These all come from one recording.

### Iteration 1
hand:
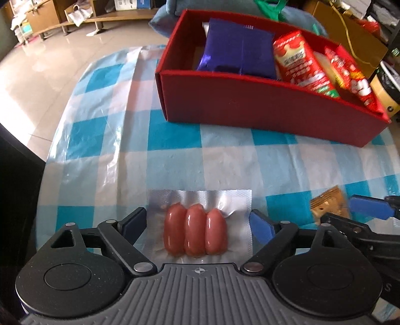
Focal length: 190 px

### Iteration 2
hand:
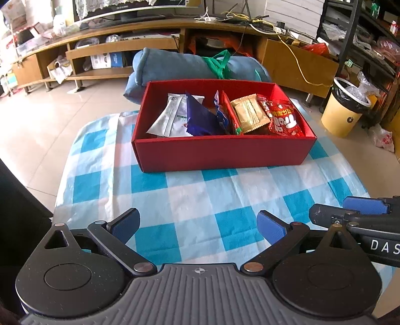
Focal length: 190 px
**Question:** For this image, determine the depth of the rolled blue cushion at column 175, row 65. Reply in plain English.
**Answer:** Around 37.8 cm.

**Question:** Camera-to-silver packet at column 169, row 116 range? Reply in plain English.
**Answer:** I'd say 27.8 cm.

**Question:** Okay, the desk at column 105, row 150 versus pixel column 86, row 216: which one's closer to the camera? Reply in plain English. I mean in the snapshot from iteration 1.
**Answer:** Pixel column 86, row 216 sits closer.

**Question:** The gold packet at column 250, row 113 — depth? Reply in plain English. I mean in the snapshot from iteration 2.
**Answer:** 29.3 cm or so.

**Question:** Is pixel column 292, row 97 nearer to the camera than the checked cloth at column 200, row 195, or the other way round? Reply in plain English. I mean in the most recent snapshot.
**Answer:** The checked cloth at column 200, row 195 sits closer.

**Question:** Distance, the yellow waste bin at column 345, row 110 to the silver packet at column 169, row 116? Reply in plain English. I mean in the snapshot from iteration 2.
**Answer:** I get 93.8 cm.

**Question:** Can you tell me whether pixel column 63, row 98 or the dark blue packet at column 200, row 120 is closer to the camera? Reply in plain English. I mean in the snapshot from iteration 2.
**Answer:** The nearer one is the dark blue packet at column 200, row 120.

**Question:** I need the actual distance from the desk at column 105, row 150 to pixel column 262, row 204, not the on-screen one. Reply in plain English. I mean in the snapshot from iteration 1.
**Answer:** Approximately 17.3 cm.

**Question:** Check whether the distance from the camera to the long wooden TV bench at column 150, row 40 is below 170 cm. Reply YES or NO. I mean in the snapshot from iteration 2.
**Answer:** YES.

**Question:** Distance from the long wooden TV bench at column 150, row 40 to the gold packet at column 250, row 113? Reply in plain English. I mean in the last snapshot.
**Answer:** About 73.6 cm, straight-line.

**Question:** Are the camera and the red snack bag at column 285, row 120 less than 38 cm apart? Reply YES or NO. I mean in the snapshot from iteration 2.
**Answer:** YES.

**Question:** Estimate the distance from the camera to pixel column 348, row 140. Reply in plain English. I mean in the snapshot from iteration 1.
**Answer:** That's 19.0 cm.

